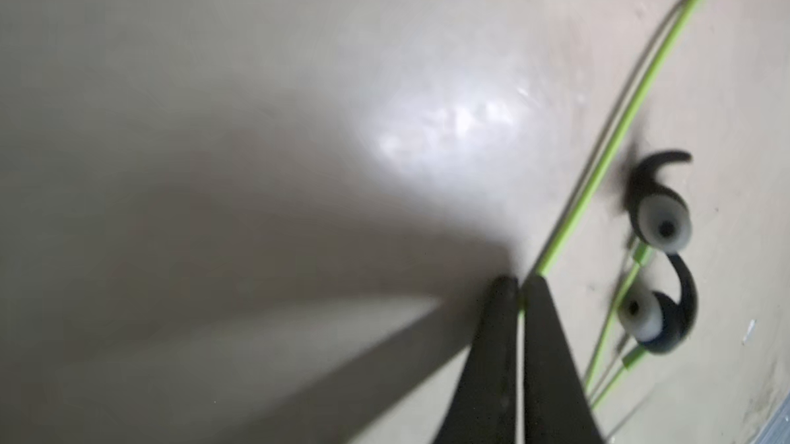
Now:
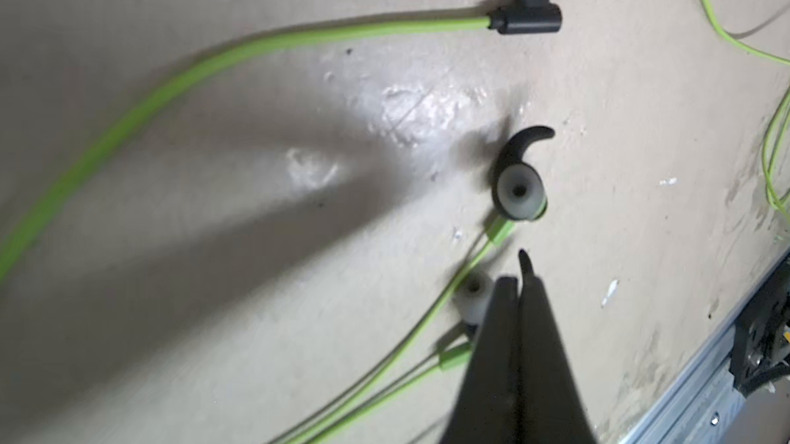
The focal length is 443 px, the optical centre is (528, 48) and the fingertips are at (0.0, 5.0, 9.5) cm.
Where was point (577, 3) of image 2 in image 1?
[756, 91]
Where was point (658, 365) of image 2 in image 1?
[772, 390]
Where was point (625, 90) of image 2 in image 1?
[779, 155]
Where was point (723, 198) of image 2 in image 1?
out of view
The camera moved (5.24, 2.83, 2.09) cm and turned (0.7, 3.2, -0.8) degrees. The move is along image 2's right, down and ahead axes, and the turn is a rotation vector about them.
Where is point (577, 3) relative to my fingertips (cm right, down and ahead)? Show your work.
In image 1: (756, 91)
Lens distortion: small
Without the rotation = (756, 91) rotated by (-0.7, -3.2, 0.8) degrees = (725, 98)
Parallax in x = 725 - 577 = 148 px
Pixels from centre = 725 - 528 = 197 px
Depth = (focal length × move right - pixels from centre × move ahead) / parallax = (443 × 5.24 - 197 × 2.09) / 148 = (2321.32 - 411.73) / 148 = 1909.59 / 148 = 12.9 cm
Right of the camera = (x - centre x) × depth / focal length = (577 - 528) × 12.9 / 443 = 1.4 cm
Down from the camera = (y - centre y) × depth / focal length = (3 - 48) × 12.9 / 443 = -1.3 cm
From the fingertips = (right, down, depth) - fingertips = (1.4, -1.3, 12.9) - (0.0, 5.0, 9.5) = (1.4, -6.3, 3.4) cm
Between the fingers? no
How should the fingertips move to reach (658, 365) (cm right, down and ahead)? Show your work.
In image 1: (772, 390)
Lens distortion: small
Without the rotation = (772, 390) rotated by (-0.7, -3.2, 0.8) degrees = (738, 392)
Parallax in x = 738 - 658 = 80 px
Pixels from centre = 738 - 528 = 210 px
Depth = (focal length × move right - pixels from centre × move ahead) / parallax = (443 × 5.24 - 210 × 2.09) / 80 = (2321.32 - 438.9) / 80 = 1882.42 / 80 = 23.5 cm
Right of the camera ≈ 6.9 cm
Down from the camera ≈ 15.8 cm
From the fingertips = (right, down, depth) - fingertips = (6.9, 15.8, 23.5) - (0.0, 5.0, 9.5) = (6.9, 10.8, 14.0) cm
Between the fingers? no
